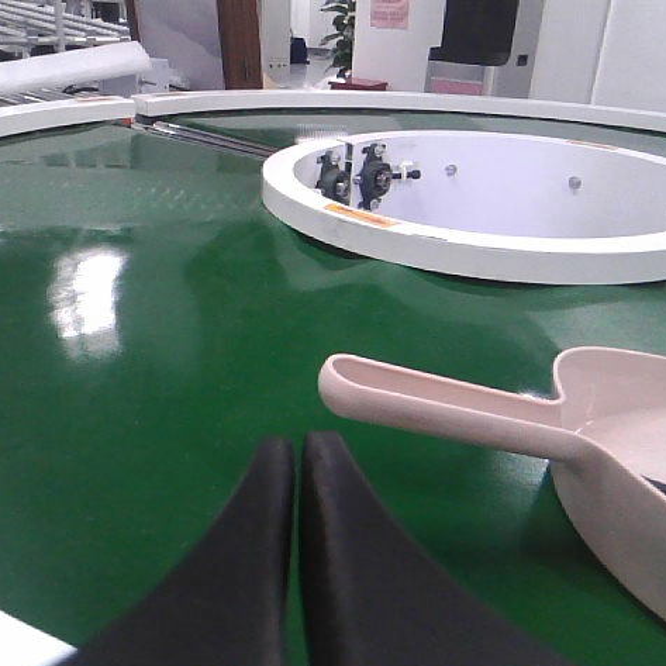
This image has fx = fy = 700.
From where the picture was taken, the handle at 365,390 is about 11.3in away.
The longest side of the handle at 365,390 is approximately 4.8in.
